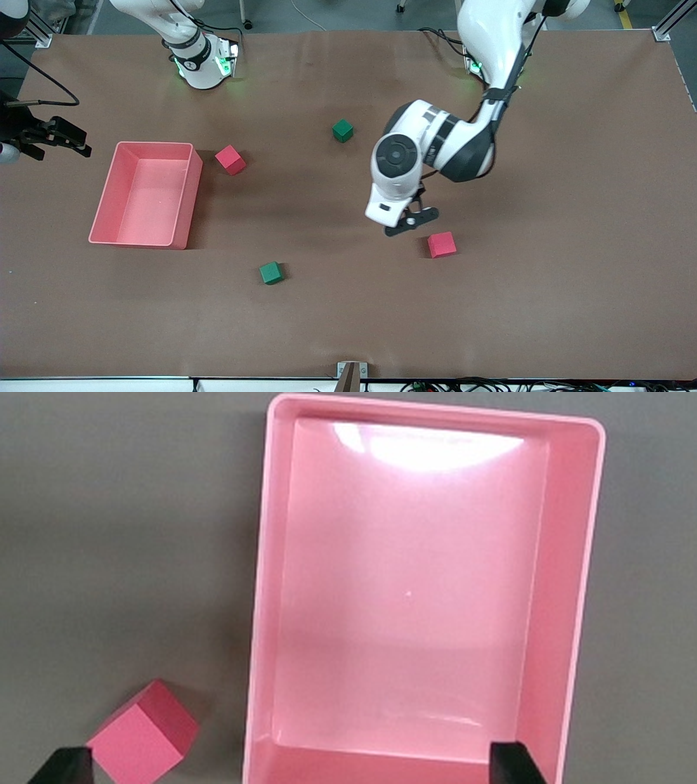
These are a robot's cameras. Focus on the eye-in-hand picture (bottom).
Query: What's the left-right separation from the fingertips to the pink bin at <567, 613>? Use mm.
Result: right: 189
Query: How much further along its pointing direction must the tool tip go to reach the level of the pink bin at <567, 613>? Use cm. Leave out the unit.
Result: 33.7
